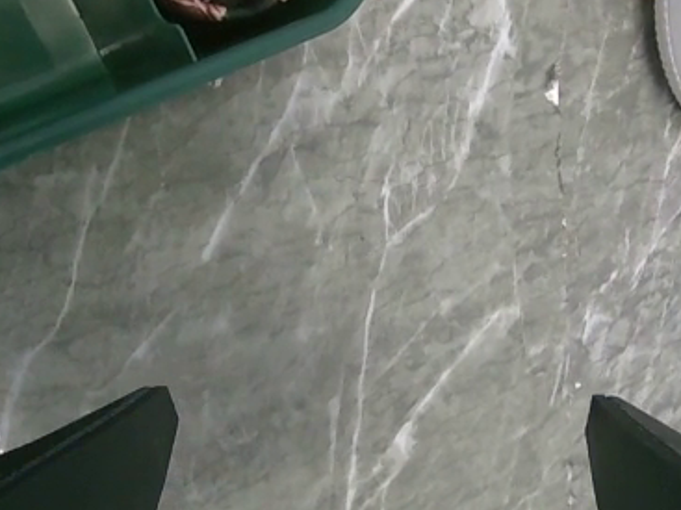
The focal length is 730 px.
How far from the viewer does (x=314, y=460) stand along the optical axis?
314 mm

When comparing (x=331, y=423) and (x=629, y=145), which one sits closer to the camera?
(x=331, y=423)

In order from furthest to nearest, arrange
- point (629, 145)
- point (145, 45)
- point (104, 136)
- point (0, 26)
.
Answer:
point (629, 145), point (104, 136), point (0, 26), point (145, 45)

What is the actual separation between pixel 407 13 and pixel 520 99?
0.245ft

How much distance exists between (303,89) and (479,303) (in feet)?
0.441

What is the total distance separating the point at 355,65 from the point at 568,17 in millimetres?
130

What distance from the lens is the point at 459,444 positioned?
1.169 ft

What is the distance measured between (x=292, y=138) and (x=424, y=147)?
0.065 meters

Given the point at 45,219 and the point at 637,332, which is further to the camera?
the point at 637,332

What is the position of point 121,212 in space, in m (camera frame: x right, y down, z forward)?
(-0.076, -0.014, 0.264)

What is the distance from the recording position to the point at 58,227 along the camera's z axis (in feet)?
0.834

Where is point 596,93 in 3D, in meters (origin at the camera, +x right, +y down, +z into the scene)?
(0.135, -0.085, 0.381)

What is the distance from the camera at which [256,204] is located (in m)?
0.290

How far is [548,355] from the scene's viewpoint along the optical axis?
384 millimetres

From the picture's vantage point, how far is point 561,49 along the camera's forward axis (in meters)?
0.365

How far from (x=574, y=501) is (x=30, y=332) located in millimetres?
311

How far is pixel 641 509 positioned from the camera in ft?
0.356

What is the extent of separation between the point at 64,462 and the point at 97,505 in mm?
14

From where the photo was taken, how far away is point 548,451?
392 millimetres

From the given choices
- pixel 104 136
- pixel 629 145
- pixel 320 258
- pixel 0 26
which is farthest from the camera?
pixel 629 145

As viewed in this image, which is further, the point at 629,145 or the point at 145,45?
the point at 629,145

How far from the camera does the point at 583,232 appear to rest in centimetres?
38.7

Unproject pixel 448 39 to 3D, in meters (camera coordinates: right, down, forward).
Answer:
(0.048, -0.095, 0.329)
